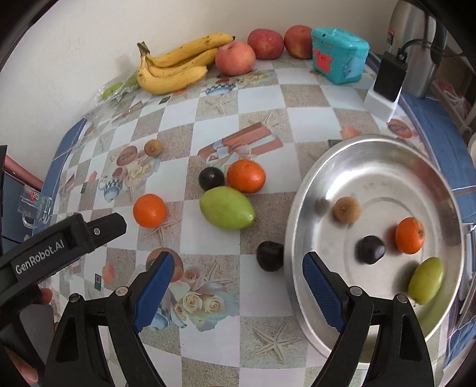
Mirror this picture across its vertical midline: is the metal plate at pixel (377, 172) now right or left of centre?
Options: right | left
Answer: left
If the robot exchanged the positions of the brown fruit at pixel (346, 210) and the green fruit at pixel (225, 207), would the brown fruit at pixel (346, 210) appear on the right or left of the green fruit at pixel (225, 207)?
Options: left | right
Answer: left
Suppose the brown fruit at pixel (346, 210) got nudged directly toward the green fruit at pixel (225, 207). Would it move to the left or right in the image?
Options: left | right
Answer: left
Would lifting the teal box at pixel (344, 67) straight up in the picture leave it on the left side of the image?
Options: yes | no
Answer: no
